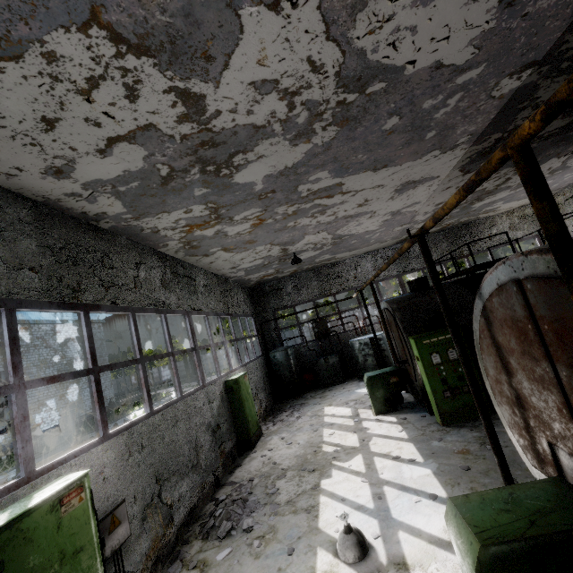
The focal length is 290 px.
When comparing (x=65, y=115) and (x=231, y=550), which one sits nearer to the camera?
(x=65, y=115)

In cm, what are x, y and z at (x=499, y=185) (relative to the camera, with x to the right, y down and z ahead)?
(852, -403, 1148)

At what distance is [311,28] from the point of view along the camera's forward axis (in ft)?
11.0

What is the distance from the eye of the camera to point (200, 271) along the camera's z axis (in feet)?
36.9

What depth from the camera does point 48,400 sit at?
90.4ft

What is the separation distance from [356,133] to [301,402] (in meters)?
12.5

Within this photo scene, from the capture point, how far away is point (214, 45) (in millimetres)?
3254

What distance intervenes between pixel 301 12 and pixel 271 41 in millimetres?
424

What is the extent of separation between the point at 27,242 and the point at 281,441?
9.03 meters

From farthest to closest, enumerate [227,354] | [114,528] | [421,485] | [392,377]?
1. [227,354]
2. [392,377]
3. [421,485]
4. [114,528]

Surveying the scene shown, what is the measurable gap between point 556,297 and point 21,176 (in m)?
6.99

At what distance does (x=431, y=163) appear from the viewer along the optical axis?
25.6 ft

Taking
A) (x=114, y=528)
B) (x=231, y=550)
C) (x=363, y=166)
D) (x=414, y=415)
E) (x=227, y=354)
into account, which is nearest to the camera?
(x=114, y=528)

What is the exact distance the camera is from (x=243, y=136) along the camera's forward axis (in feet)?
15.8

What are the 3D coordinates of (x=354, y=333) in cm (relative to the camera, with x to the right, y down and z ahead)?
(411, 282, 1719)

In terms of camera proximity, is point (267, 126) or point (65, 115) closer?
point (65, 115)

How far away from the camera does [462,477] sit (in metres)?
5.55

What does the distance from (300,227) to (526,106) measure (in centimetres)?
634

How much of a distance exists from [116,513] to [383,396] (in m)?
8.12

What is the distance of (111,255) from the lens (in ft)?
21.2

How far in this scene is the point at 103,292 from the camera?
5.89m

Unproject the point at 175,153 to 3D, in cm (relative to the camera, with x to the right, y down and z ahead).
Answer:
(-184, -222, 477)

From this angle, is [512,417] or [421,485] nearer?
[512,417]
